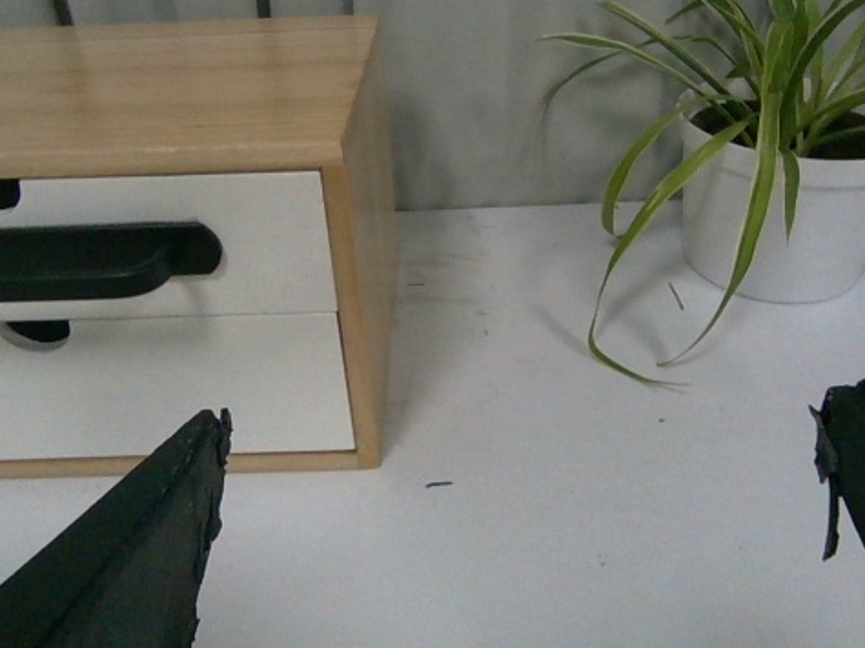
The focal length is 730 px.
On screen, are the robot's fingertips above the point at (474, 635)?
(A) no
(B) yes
B

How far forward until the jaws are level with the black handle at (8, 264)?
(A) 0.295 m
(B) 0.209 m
B

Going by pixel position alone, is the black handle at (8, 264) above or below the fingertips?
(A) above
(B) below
A

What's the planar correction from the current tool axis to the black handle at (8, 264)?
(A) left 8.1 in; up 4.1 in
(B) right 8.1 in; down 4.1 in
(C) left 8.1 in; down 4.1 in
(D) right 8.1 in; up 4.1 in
C

